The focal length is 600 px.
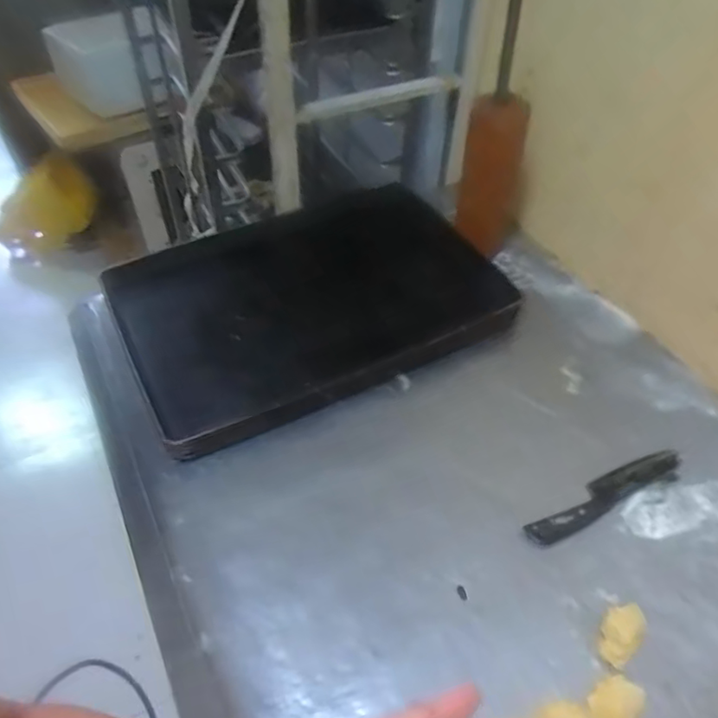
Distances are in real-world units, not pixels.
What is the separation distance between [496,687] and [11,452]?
5.029 ft

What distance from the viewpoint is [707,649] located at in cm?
64.6

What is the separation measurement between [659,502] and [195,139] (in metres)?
0.97

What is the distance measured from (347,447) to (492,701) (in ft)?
1.09

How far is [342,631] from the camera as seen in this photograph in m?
0.65

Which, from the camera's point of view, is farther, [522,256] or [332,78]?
[332,78]

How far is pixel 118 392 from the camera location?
84.1 cm

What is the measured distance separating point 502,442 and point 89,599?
1.34m

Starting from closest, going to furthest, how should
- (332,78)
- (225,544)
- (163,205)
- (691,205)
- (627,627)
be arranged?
1. (627,627)
2. (225,544)
3. (691,205)
4. (332,78)
5. (163,205)

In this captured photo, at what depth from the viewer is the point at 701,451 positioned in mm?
807

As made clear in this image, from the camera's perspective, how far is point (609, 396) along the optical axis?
873 millimetres

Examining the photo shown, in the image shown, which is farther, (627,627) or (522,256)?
(522,256)

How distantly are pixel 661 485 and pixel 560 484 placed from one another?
0.13 metres

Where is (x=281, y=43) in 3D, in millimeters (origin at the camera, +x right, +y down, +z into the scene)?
(-113, -462, 873)

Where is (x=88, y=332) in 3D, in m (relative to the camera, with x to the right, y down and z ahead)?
(-0.410, -0.040, 0.903)

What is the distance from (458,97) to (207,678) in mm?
1006

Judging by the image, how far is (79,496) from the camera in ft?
5.39

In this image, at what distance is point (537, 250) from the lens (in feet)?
3.48

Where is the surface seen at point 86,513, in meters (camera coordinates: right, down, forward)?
(-0.747, 0.424, 1.637)

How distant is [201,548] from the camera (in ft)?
2.32

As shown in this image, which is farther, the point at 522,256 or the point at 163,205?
the point at 163,205

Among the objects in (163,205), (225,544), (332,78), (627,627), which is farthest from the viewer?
(163,205)

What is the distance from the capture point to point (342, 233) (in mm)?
962
